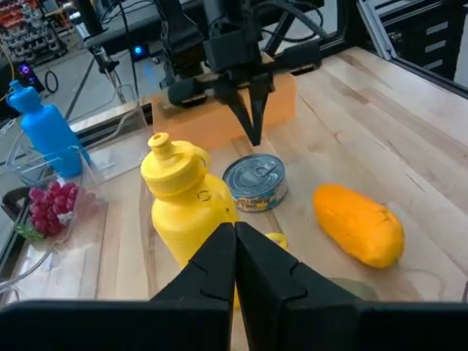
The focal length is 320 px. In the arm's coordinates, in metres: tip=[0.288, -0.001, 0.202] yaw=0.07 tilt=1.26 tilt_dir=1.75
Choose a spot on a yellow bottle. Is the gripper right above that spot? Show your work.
Yellow bottle: at (193, 205)
Spot straight below the gripper: below the image
Gap right in the image ~ -0.048 m
Gap up in the image ~ 0.108 m
Image right, in the arm's axes = (cos(yaw), sin(yaw)) = (cos(0.07), sin(0.07)) = (0.998, 0.070)
Image up, in the arm's axes = (-sin(yaw), cos(yaw)) = (-0.070, 0.998)
Move = gap right * image right + gap up * image up = -0.048 * (0.998, 0.070) + 0.108 * (-0.070, 0.998) = (-0.055, 0.104) m
New position = tip + move = (0.288, -0.001) + (-0.055, 0.104) = (0.233, 0.103) m
Distance to move = sqrt((-0.055)**2 + 0.104**2) = 0.118 m
Lined up (within 0.02 m)? 0.118 >= 0.02, so no
